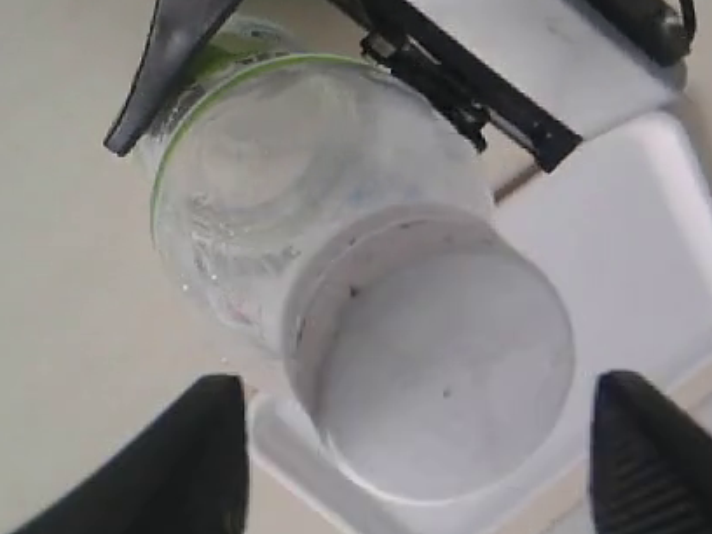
To be in line with the white tray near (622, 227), the fingertips should slide 4 in right.
From the viewpoint of this photo, the white tray is 18 in away.
